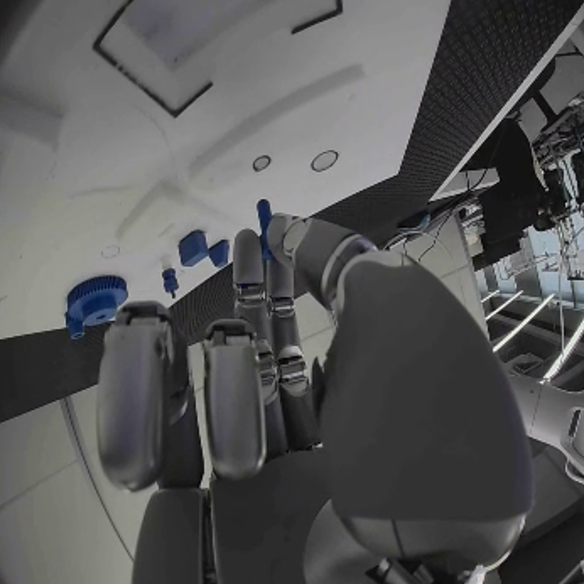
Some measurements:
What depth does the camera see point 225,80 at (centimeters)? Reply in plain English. The distance between the lens and point 225,80 is 8.3cm.
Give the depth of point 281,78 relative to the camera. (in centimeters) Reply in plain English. The camera sees point 281,78 at a depth of 9.1cm.
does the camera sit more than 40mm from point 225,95 yes
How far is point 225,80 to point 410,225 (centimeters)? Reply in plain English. Taking depth into account, point 225,80 and point 410,225 are 58.0cm apart.
